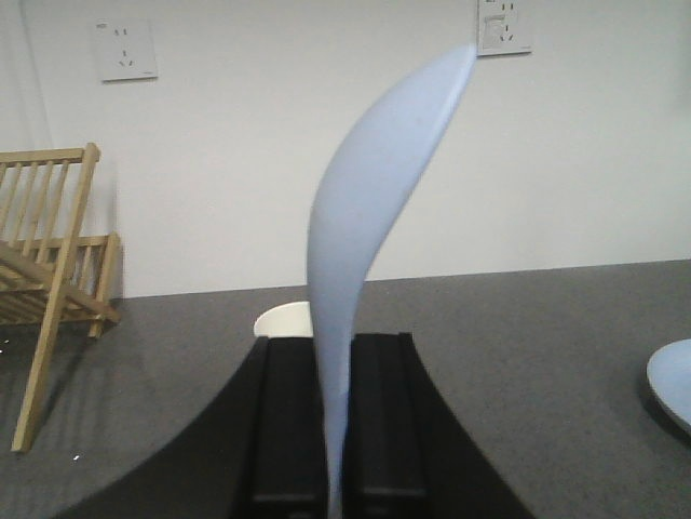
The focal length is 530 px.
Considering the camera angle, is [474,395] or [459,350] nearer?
[474,395]

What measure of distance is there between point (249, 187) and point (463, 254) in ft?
1.246

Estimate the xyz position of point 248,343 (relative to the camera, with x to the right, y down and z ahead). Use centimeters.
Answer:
(-11.7, 14.9, 75.2)

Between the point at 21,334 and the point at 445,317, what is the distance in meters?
0.630

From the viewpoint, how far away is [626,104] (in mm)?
847

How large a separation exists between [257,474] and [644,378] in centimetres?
66.7

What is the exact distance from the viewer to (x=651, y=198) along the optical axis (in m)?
0.896

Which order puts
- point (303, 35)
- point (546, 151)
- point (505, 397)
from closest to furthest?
point (505, 397)
point (303, 35)
point (546, 151)

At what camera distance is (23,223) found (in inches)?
31.08

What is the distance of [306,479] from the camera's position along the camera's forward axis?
3.03 inches

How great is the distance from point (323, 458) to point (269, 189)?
0.802 metres

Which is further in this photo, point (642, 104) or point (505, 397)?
point (642, 104)

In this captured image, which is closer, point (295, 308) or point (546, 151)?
point (295, 308)

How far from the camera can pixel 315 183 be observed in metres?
0.857

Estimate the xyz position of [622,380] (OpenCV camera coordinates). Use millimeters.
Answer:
(336, 165, 621)

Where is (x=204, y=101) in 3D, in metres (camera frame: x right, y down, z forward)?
(-0.196, -0.210, 0.823)

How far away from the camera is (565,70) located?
82.8 centimetres

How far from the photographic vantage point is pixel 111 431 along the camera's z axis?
59.1cm

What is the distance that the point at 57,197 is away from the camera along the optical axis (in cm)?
75.1

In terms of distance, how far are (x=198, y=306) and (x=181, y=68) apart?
37.3 cm

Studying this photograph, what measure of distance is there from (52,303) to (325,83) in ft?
1.596

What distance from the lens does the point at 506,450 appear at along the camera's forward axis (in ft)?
1.718

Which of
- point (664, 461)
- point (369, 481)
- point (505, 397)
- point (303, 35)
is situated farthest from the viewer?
point (303, 35)
